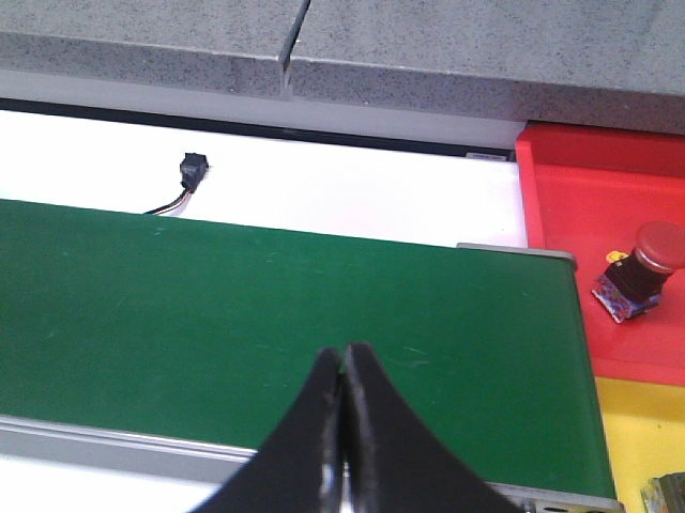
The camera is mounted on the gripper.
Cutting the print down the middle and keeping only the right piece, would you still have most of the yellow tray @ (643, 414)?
yes
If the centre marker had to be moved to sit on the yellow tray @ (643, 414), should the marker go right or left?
right
